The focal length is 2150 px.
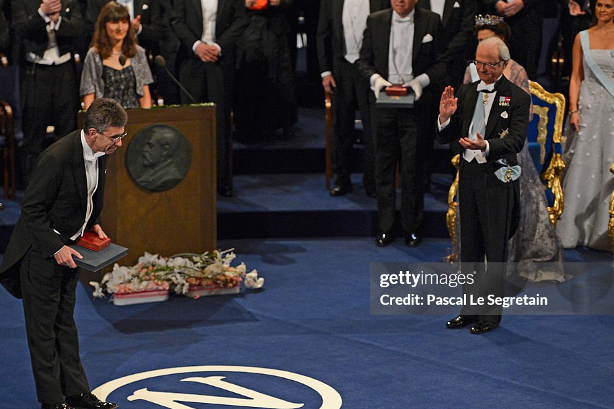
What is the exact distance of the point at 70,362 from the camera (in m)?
10.2

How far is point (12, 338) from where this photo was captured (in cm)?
1258

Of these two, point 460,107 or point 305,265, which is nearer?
point 460,107

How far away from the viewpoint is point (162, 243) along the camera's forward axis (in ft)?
47.3

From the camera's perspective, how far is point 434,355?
1198 cm

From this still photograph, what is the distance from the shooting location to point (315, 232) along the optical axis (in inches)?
675

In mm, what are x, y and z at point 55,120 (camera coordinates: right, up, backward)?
(-2003, 667, -17092)

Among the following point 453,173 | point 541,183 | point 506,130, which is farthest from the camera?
point 453,173

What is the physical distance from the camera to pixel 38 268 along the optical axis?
32.1ft

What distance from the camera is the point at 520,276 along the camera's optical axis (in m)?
14.8

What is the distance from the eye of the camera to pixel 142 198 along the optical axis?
14100 mm

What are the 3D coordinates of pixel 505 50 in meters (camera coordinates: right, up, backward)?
(1.13, 0.88, -12.25)

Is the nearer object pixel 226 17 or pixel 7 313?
pixel 7 313

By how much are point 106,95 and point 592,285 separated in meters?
3.72

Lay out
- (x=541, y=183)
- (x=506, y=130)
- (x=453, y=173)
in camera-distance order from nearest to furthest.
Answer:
(x=506, y=130)
(x=541, y=183)
(x=453, y=173)

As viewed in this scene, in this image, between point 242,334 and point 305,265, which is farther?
point 305,265

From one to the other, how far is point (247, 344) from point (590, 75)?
15.3ft

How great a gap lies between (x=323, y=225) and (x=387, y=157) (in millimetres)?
1267

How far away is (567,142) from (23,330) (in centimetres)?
524

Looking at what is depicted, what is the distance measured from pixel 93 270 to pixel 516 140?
3.40m

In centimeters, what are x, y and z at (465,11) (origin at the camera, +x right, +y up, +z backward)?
(123, 150, -1670)

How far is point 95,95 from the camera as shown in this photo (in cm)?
1534

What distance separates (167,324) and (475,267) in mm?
1927
